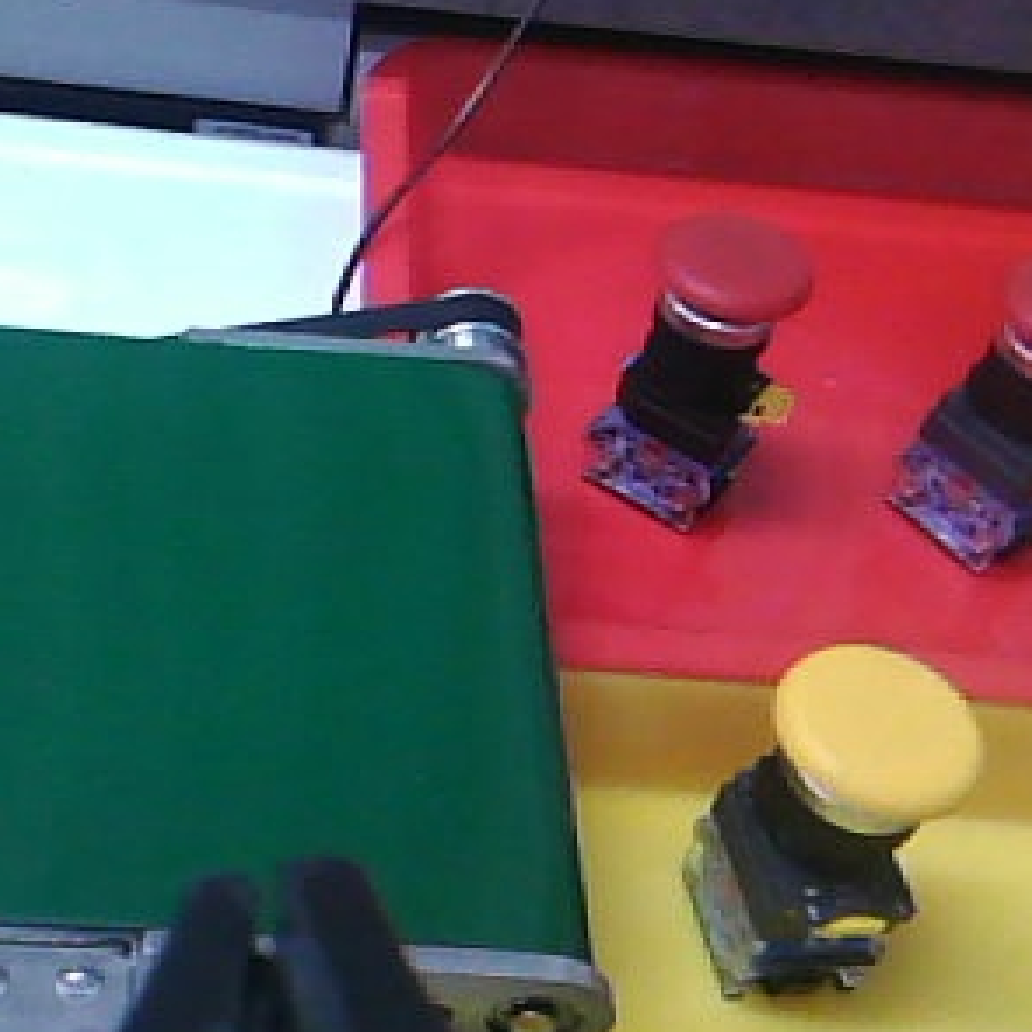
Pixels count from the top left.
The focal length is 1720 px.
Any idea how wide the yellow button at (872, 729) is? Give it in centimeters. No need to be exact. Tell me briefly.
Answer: 4 centimetres, roughly.
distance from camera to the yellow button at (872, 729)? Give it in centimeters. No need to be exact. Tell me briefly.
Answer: Estimated at 31 centimetres.
